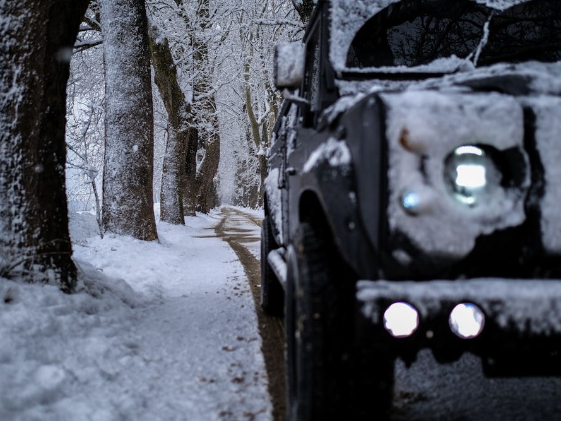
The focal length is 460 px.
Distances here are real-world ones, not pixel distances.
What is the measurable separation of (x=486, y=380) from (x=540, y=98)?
170 centimetres

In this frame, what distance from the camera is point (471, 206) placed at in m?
1.53

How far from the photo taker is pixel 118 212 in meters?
8.41

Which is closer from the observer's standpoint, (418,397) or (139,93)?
(418,397)

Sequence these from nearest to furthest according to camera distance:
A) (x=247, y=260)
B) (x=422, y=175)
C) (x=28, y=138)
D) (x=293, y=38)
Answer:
(x=422, y=175) < (x=28, y=138) < (x=247, y=260) < (x=293, y=38)

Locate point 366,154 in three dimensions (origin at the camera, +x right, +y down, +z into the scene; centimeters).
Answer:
(29, -19, 157)

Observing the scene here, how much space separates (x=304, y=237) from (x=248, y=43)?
16934mm

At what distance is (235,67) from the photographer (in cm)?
1937

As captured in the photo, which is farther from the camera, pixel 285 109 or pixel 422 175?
pixel 285 109

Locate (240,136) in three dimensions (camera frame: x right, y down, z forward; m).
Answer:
(-3.11, -5.83, 35.86)

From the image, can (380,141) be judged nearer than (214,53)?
Yes

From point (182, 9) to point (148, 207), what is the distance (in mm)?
8587

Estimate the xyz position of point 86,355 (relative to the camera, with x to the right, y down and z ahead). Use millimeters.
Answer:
(-1234, 922, 2910)

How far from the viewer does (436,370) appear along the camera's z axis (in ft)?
9.10

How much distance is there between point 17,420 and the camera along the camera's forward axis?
210 centimetres

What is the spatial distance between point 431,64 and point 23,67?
3.09 m

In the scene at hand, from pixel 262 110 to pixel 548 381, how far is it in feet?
76.6

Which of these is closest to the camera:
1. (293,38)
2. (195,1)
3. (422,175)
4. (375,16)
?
(422,175)

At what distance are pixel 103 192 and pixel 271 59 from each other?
10.9 meters

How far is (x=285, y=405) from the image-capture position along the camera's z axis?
94.0 inches

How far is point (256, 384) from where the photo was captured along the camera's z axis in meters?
2.66

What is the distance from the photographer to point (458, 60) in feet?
8.89

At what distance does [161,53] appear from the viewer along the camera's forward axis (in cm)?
1252
